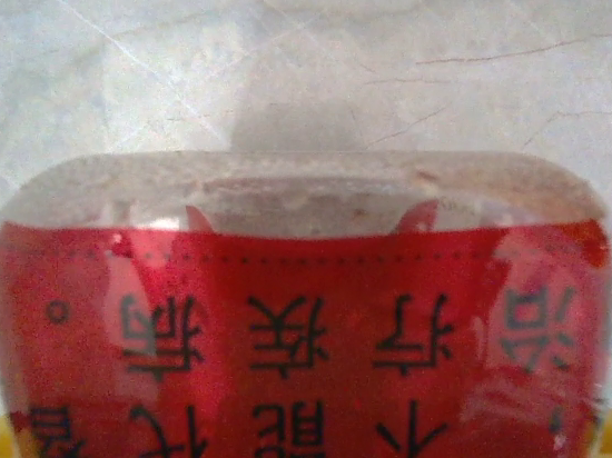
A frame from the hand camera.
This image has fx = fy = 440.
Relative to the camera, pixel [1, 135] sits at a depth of 9.3 centimeters.
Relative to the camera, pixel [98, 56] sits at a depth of 9.1 centimeters.
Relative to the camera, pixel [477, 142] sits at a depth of 9.6 centimeters.
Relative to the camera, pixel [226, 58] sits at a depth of 9.2 centimeters.
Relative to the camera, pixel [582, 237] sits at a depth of 10.0 centimeters.
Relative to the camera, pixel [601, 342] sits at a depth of 10.4 centimeters.
